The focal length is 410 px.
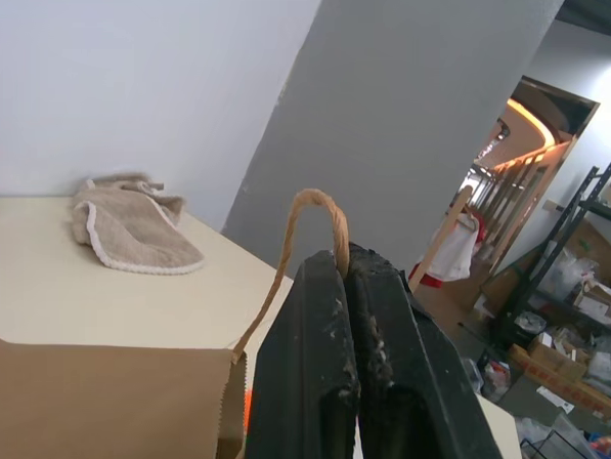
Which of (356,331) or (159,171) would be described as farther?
(159,171)

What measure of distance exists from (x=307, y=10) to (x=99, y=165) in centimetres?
57.7

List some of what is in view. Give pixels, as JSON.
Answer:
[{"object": "cord handle", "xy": [340, 234]}]

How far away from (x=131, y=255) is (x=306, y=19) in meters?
0.69

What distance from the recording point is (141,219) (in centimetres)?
62.9

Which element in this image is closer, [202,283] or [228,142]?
[202,283]

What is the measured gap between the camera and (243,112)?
91.4 cm

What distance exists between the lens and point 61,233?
0.56 metres

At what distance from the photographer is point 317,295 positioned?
0.229 feet

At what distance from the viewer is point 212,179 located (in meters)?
0.95

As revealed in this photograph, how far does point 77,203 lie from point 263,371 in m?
0.62

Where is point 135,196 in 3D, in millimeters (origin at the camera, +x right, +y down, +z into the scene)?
(-268, -53, 640)

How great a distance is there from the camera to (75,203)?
1.952ft

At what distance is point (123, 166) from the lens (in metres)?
0.72

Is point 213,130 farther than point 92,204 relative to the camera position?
Yes

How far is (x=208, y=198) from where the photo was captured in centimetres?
97.8

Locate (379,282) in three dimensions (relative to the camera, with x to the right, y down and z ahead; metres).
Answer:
(0.013, 0.010, 0.073)

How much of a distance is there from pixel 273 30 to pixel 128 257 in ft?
1.90
